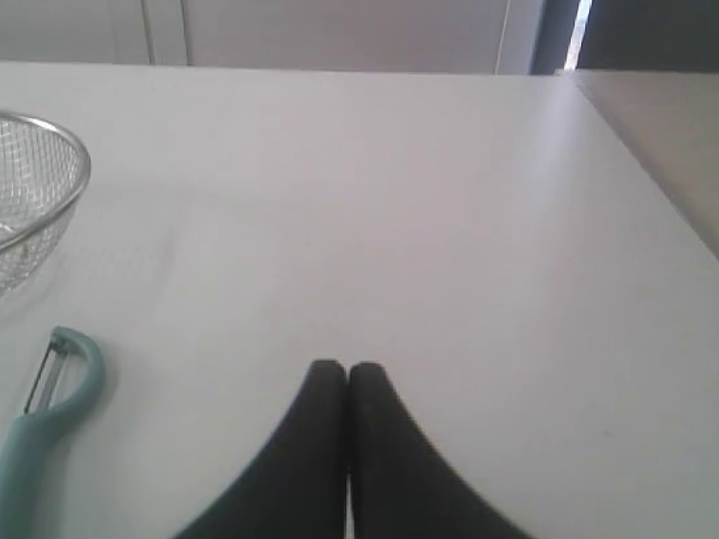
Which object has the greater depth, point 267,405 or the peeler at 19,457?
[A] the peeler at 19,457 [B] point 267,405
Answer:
B
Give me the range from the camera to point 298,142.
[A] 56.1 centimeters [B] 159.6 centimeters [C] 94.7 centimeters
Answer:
A
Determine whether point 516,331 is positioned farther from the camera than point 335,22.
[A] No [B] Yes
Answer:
A
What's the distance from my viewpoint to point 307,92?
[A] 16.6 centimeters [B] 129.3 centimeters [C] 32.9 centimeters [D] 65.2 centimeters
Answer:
D
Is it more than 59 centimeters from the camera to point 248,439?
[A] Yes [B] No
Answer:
B
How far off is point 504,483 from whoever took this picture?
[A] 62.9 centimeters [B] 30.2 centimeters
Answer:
B
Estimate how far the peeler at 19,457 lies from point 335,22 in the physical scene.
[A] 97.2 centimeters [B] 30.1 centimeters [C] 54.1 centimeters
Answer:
A
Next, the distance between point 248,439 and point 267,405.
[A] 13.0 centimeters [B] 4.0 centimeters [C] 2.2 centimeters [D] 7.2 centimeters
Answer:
C
